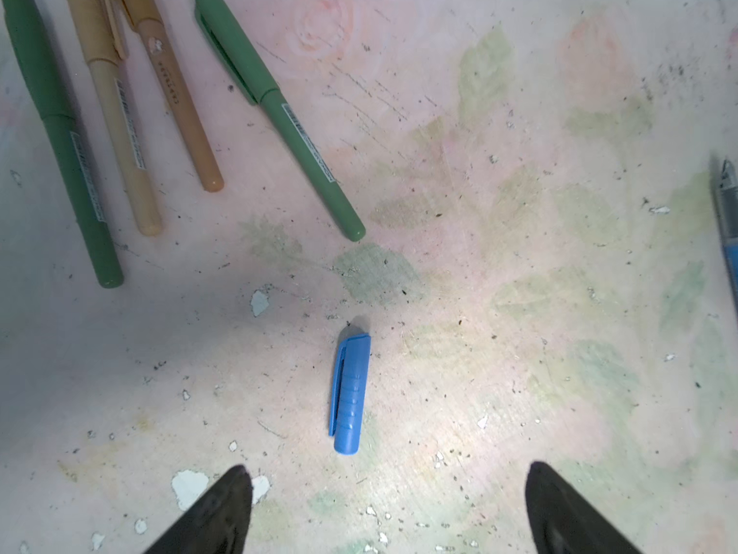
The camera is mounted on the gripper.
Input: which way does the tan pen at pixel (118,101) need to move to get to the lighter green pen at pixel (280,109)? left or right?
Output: right
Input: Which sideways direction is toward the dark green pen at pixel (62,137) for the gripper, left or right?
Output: left
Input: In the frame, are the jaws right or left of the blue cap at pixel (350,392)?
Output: right
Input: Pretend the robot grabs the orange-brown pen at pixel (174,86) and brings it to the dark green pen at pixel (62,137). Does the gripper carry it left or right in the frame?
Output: left
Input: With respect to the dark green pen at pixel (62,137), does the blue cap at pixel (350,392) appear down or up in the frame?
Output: down
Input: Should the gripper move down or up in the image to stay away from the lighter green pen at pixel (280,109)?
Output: down
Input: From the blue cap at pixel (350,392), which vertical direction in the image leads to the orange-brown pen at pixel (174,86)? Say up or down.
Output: up
